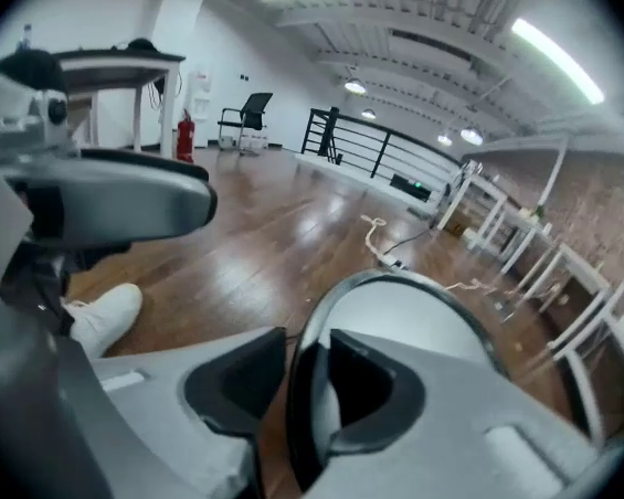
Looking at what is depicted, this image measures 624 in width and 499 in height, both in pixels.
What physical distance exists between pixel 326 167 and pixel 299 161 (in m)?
0.505

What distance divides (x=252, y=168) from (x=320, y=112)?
198.8 cm

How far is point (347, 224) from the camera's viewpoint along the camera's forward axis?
100.1 centimetres

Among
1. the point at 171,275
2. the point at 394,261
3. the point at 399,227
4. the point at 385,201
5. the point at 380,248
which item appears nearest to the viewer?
the point at 171,275

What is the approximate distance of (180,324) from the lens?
1.012 ft

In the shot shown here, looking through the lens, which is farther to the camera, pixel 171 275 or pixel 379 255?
pixel 379 255

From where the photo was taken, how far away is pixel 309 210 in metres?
1.014

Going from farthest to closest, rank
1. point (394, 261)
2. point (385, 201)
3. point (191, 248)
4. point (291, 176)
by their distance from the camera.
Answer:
point (385, 201)
point (291, 176)
point (394, 261)
point (191, 248)

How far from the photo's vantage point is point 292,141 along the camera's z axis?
4311mm

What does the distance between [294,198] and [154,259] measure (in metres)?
0.894

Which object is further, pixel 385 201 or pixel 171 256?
pixel 385 201

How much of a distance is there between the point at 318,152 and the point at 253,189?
3.158 m

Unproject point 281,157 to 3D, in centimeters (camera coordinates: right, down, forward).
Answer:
(-51.6, -155.3, 255.3)

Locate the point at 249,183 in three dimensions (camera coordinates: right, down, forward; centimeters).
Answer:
(-46.8, -48.9, 114.2)

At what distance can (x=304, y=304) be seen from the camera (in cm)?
46.8

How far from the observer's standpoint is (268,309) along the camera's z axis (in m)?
0.421

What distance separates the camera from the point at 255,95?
1909 mm

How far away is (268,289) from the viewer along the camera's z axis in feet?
1.550

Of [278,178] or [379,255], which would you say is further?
[278,178]

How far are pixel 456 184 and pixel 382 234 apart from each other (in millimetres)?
1531

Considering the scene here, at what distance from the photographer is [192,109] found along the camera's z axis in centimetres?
161.8

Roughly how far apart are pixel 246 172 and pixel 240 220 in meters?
0.887

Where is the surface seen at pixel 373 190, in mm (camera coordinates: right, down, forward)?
(915, -867, 2298)
